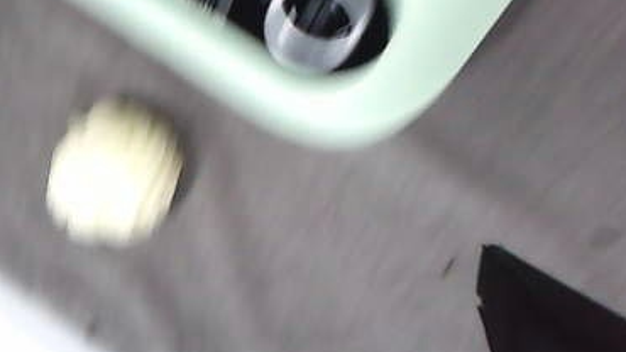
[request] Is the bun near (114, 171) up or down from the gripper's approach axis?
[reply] down
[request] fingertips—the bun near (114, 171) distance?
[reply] ~196 millimeters
